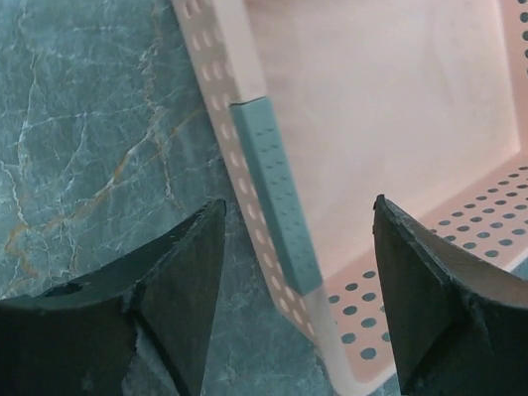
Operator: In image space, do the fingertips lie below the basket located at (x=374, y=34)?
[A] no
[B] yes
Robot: B
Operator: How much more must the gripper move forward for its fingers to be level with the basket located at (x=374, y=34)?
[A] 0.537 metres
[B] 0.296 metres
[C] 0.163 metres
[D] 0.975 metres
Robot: C
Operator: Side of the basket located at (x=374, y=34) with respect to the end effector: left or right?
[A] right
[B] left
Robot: A
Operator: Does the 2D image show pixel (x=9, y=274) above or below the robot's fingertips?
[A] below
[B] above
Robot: A
